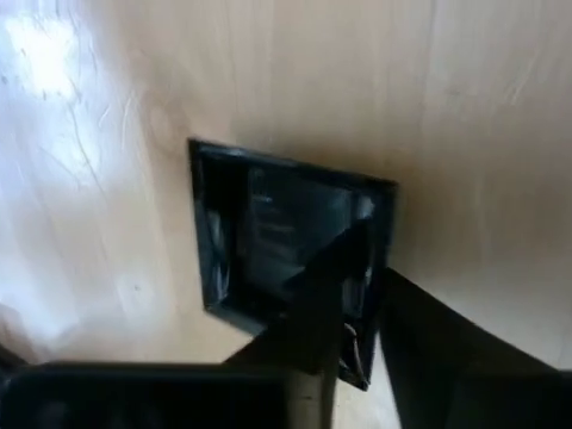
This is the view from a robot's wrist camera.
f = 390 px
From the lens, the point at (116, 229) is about 17.8 centimeters away.
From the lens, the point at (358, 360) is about 9.8 centimeters away.
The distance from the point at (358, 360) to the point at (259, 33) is 9.1 centimeters.
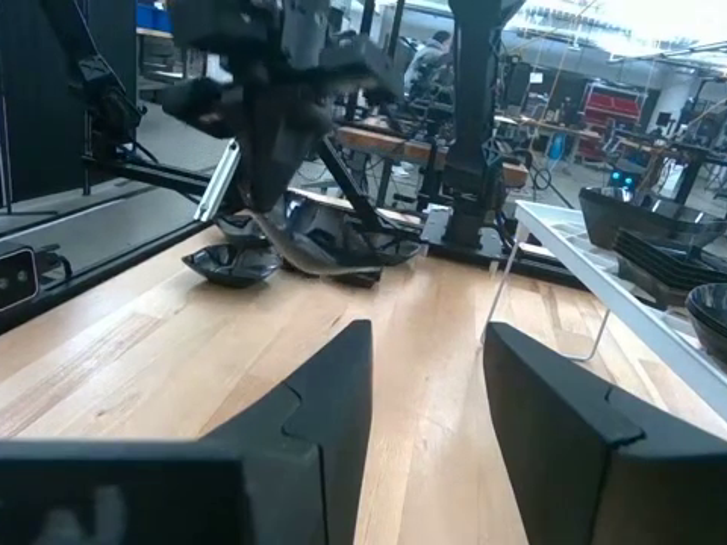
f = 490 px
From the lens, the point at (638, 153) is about 367.1 centimeters away.
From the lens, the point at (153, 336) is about 42.3 centimeters away.
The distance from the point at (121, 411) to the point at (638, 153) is 415.7 centimeters.
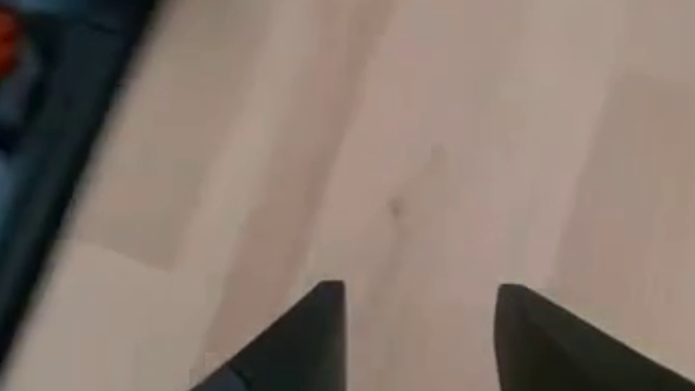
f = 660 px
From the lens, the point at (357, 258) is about 25.9 centimeters away.
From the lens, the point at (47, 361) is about 26.1 centimeters away.
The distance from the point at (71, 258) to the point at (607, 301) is 21.5 centimeters.
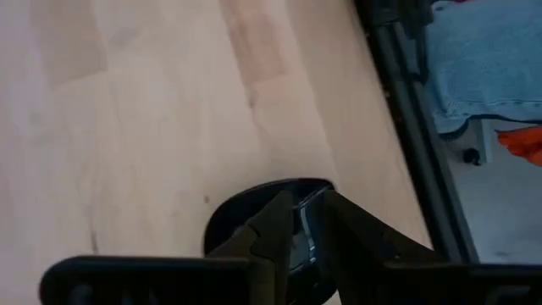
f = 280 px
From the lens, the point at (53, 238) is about 19.6 centimeters away.
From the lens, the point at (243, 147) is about 20.2 centimeters away.
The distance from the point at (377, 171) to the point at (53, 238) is 24.1 centimeters.
